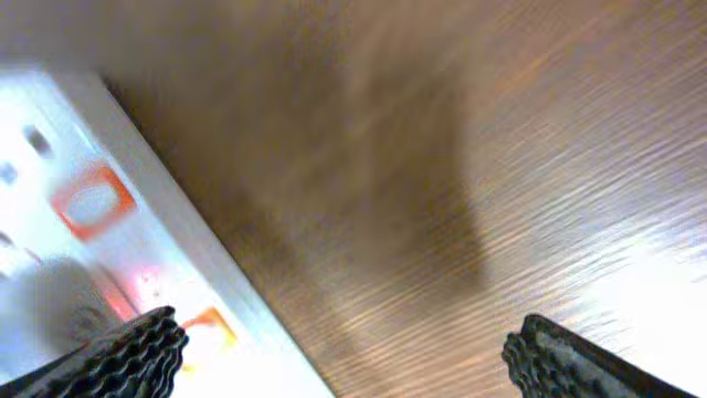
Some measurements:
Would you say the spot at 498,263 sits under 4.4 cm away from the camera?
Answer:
no
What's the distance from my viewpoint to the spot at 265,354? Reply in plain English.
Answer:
The distance between the lens and the spot at 265,354 is 11.8 cm.
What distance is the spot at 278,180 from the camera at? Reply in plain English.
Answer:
From the viewpoint of this photo, the spot at 278,180 is 12.0 cm away.
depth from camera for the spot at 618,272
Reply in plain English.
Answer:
The distance from the camera to the spot at 618,272 comes out to 10.2 cm.
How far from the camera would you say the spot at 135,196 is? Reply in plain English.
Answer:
From where the picture was taken, the spot at 135,196 is about 11.0 cm away.
